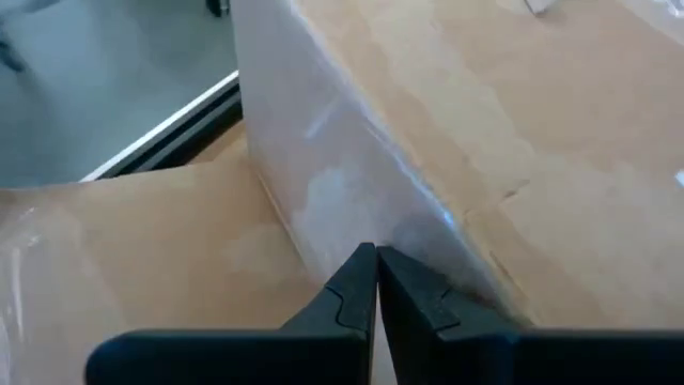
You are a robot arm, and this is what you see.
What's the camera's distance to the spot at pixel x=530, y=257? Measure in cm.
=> Its depth is about 7.8 cm.
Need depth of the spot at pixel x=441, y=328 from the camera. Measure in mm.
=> 57 mm or so.
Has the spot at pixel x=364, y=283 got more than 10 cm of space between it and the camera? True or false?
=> False.
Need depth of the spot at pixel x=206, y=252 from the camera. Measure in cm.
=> It's roughly 23.0 cm from the lens.
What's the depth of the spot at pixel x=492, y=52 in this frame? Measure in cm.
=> Around 10.7 cm.
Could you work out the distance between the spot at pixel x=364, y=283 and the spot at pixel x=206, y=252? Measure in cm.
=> My estimate is 18.4 cm.
